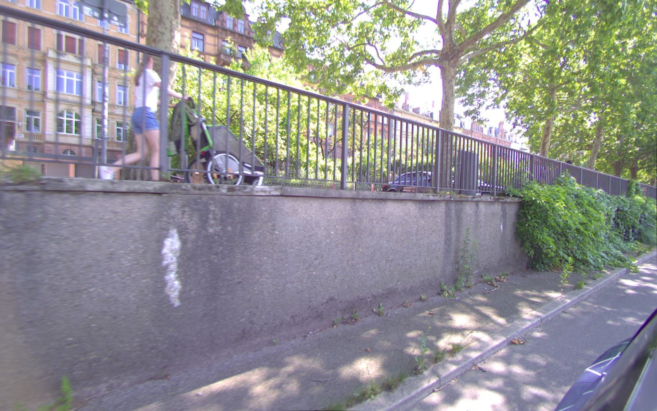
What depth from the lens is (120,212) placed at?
2.38m

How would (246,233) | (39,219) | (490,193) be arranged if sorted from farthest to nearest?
(490,193)
(246,233)
(39,219)

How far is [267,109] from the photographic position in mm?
3346

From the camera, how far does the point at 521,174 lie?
7370 mm

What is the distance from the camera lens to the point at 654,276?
24.6ft

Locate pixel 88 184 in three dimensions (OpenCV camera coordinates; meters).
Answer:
(-1.55, -0.11, 2.23)

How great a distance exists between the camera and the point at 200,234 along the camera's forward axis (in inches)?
108

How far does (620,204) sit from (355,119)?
11.9 meters

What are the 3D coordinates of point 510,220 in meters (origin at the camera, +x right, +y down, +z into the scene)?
(3.63, 0.35, 6.62)

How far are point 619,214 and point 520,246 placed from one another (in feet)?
25.4

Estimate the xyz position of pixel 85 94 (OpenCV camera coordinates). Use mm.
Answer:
(-1662, -716, 2361)

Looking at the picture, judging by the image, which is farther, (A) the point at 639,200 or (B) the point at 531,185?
(A) the point at 639,200

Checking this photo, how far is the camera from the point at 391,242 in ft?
14.1

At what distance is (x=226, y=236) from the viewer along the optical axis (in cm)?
287

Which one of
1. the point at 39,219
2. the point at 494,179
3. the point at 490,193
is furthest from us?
the point at 490,193

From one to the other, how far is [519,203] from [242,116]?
6.05 metres

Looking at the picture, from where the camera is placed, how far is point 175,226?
2617 millimetres

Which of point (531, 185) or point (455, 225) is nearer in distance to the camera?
point (455, 225)

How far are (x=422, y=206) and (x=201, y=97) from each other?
125 inches

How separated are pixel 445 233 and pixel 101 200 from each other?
436cm

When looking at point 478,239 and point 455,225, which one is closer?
point 455,225

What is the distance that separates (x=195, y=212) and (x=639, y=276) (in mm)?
9327

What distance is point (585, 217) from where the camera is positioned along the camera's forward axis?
766cm
